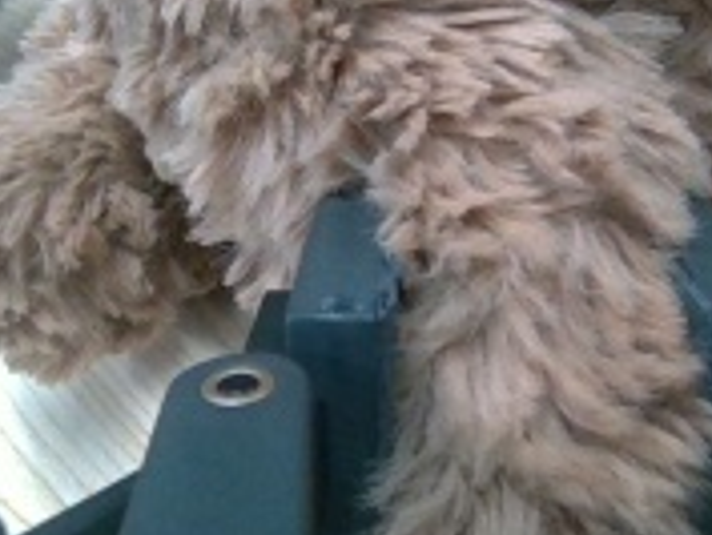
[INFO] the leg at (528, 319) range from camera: 73 mm.
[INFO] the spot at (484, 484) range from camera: 71 mm.
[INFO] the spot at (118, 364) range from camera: 197 mm.
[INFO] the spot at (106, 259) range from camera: 157 mm.
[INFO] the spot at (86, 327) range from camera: 163 mm.
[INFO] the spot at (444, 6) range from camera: 85 mm.
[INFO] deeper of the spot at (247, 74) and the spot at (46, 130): The spot at (46, 130).
